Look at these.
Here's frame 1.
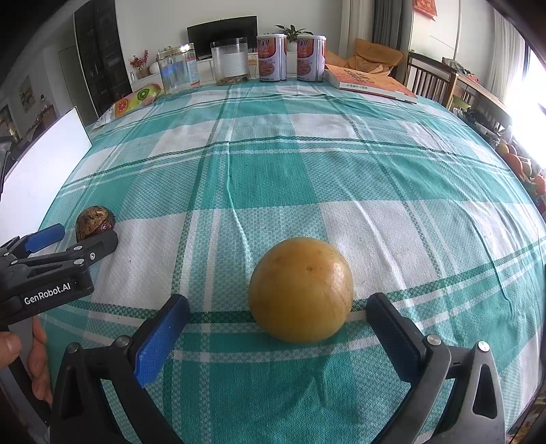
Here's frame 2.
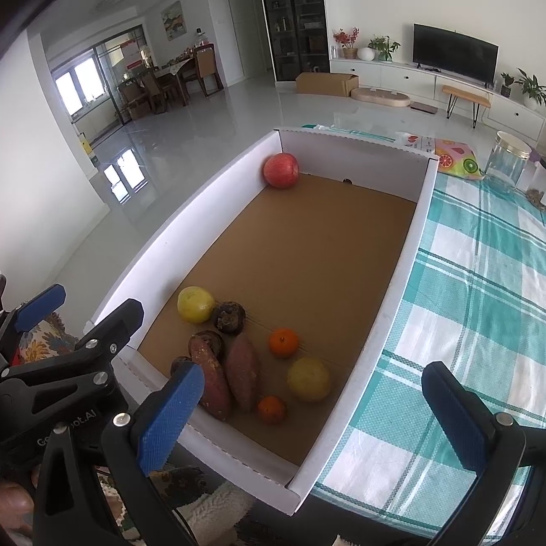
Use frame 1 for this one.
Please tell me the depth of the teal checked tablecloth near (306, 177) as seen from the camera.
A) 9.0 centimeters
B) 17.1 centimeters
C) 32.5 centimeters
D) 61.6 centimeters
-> B
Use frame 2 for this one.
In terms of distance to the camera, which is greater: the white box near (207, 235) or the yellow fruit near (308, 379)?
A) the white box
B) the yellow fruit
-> A
